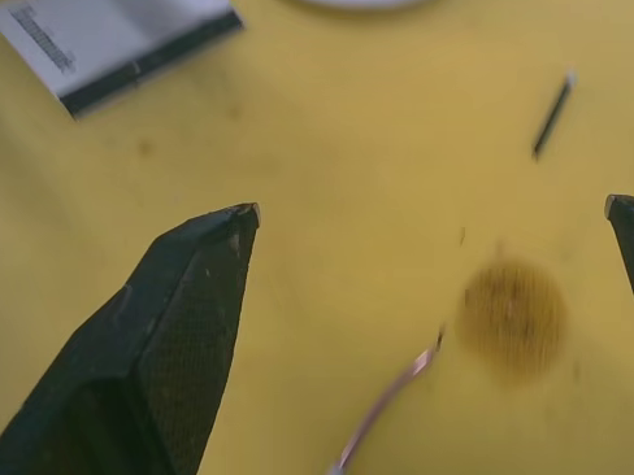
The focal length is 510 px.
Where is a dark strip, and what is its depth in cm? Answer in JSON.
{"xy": [194, 40], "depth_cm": 22.7}
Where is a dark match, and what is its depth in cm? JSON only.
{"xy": [555, 112], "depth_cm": 23.4}
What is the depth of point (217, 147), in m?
0.203
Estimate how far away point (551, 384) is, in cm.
16.9
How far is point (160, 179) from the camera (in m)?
0.192
